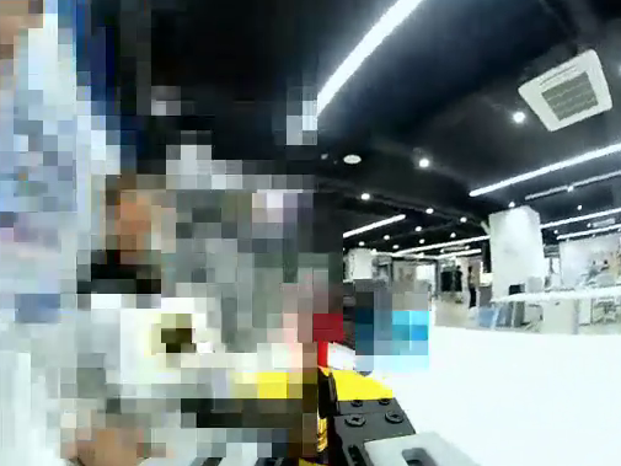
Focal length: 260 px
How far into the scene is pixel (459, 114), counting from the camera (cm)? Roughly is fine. 275 cm
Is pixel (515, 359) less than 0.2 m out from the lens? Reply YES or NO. NO
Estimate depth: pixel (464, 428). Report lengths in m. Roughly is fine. 0.27 m
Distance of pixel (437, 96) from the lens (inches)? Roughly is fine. 100 in
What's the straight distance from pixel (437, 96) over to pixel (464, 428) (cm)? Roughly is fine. 325 cm
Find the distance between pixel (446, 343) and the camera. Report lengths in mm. 847 mm
